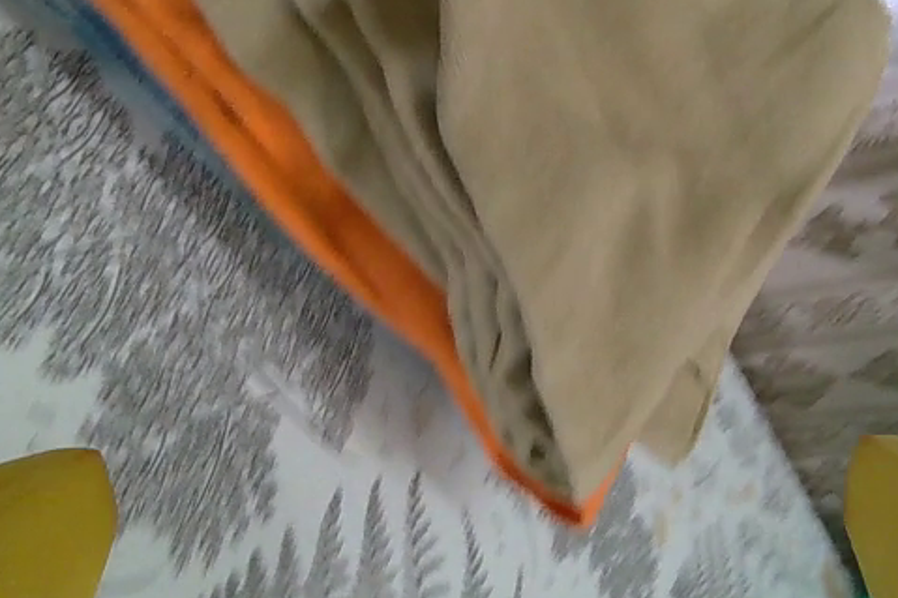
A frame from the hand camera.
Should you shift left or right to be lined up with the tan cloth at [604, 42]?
Right.
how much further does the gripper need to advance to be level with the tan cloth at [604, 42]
6.3 inches.
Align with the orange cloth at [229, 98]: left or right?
Left.
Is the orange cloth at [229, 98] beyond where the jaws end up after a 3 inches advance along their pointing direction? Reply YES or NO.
YES.
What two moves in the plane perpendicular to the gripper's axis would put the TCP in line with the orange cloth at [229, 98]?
2.2 inches left / 0.9 inches up.
